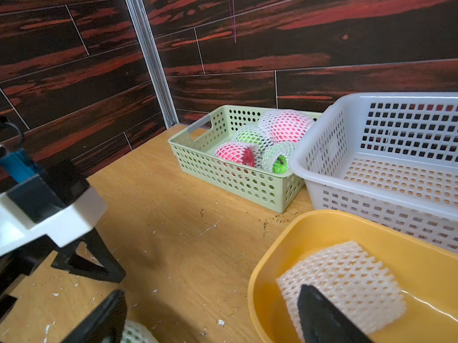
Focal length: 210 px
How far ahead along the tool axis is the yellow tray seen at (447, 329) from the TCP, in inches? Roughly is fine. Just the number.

2

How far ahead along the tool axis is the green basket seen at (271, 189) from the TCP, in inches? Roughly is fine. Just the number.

9

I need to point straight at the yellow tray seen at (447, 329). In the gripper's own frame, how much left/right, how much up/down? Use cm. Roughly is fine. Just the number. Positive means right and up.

22, -11

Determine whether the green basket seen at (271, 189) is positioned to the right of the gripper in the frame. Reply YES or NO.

YES

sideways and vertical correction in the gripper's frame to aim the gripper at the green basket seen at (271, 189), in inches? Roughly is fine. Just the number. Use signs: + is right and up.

4, -3

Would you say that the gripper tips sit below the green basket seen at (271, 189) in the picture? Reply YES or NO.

YES

